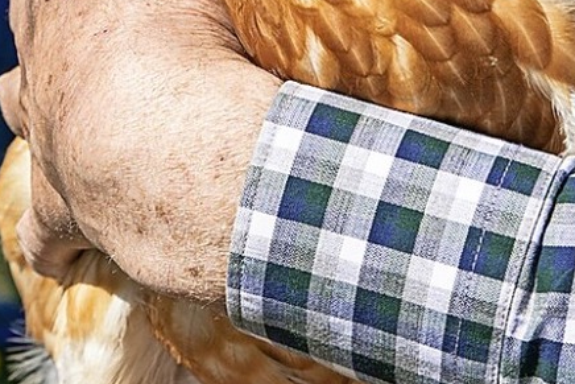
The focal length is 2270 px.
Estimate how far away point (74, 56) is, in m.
0.708
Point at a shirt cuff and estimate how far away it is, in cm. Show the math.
Location: (389, 250)
Edge pixels: (261, 131), (500, 352)
Apparent size = sqrt((500 - 261)^2 + (352 - 131)^2) = 326 px
Actual size ≈ 9.3 cm
Distance from the camera = focal length * actual size / apparent size = 2270 * 9.3 / 326 = 64.8 cm
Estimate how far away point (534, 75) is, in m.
0.688
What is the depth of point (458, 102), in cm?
68.4
